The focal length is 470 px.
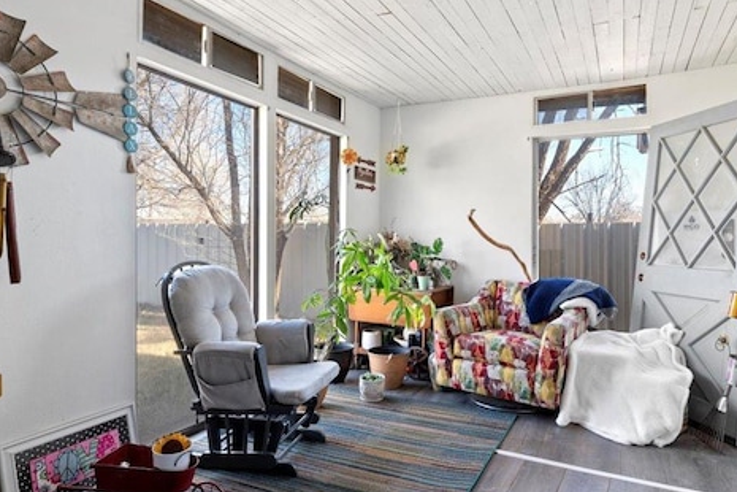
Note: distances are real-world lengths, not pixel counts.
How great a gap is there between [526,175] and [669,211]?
1272 mm

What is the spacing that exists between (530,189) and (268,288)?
2432mm

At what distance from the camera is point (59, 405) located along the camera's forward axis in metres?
2.29

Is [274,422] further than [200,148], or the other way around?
[200,148]

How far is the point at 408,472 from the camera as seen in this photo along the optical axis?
2.41m

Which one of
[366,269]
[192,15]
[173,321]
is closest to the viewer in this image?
[173,321]

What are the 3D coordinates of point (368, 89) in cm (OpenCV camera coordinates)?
(1, -145, 433)

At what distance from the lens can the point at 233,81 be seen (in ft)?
10.5

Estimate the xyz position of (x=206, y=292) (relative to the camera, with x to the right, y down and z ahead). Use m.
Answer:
(-0.83, 0.24, 2.57)

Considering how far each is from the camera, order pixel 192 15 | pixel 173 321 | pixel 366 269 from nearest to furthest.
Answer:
pixel 173 321, pixel 192 15, pixel 366 269

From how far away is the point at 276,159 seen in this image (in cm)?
363

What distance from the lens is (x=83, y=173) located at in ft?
7.76

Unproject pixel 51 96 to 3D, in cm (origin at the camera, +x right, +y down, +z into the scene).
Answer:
(-140, -67, 223)

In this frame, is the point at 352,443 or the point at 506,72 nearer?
the point at 352,443

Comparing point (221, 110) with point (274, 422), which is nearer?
point (274, 422)

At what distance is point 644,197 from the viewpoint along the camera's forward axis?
11.2ft

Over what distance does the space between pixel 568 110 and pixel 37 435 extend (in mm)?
4224

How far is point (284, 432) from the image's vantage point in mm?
2684

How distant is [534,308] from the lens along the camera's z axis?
3427 millimetres

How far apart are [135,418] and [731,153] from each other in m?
3.84

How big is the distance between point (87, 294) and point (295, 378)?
1065mm

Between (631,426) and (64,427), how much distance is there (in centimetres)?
294

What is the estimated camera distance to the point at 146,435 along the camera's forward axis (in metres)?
2.81
